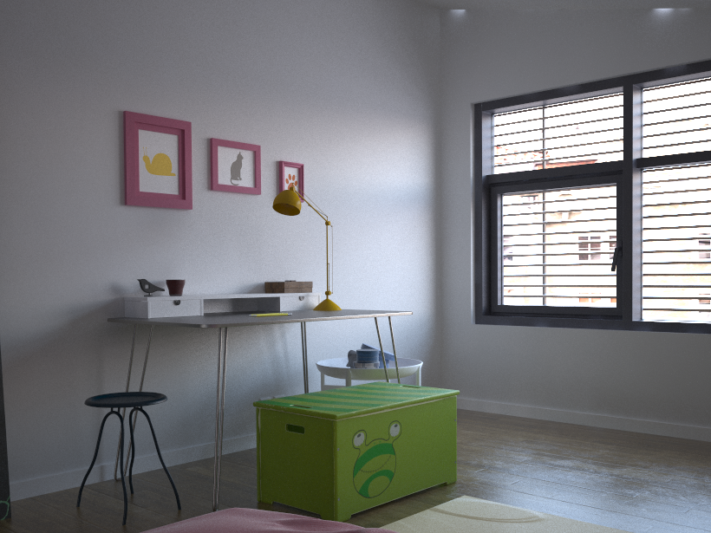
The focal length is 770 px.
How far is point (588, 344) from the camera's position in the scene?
4.75 metres

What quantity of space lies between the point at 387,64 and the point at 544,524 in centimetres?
325

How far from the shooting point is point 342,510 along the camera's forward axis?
9.45 feet

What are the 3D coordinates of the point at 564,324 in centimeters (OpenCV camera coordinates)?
(134, 37, 491)

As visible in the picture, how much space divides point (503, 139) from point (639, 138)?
0.97 metres

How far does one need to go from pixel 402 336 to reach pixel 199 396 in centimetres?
168

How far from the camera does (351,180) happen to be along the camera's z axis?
4.81m

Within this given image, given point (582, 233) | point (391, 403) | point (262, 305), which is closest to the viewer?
point (391, 403)

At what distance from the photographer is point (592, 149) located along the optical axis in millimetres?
4931

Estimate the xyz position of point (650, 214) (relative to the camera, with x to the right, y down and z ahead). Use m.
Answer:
(1.79, -0.31, 4.68)

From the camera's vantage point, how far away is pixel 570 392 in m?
4.82

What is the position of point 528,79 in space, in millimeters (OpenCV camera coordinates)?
(1124, -1215, 5048)

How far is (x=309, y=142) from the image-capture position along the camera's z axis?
179 inches

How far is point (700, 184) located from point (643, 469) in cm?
178

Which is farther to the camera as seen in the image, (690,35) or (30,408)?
(690,35)

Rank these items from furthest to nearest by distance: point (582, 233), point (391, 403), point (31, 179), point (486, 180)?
1. point (486, 180)
2. point (582, 233)
3. point (31, 179)
4. point (391, 403)

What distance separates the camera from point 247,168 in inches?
165

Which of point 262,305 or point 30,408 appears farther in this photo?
point 262,305

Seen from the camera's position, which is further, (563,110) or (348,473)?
(563,110)

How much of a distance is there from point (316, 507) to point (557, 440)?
74.2 inches

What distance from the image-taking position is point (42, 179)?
11.0 feet

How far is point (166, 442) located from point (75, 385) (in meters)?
0.58

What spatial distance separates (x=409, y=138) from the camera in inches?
207
